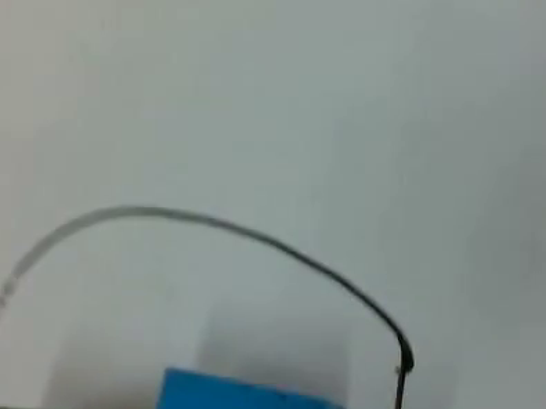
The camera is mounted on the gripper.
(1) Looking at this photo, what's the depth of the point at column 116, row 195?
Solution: About 31.8 centimetres from the camera.
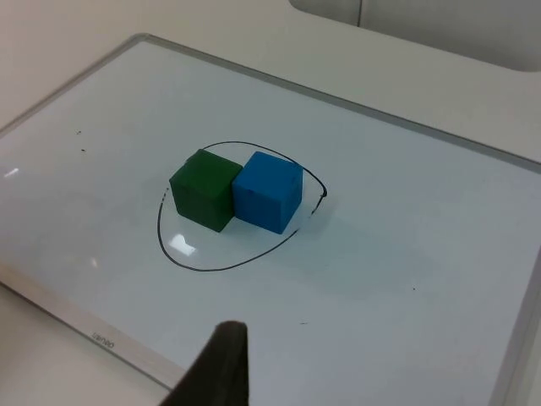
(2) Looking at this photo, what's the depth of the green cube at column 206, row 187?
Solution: About 45.8 centimetres from the camera.
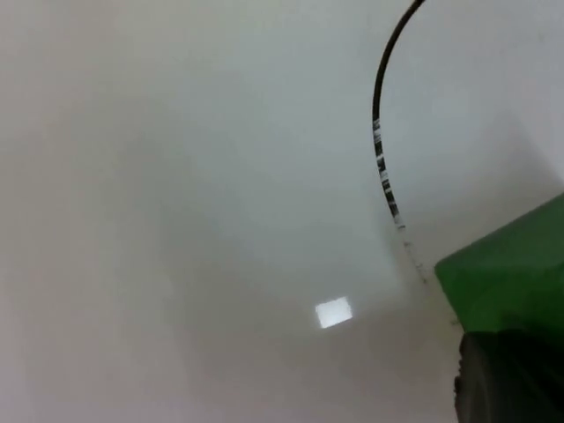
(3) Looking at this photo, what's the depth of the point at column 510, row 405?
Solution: About 8.6 centimetres from the camera.
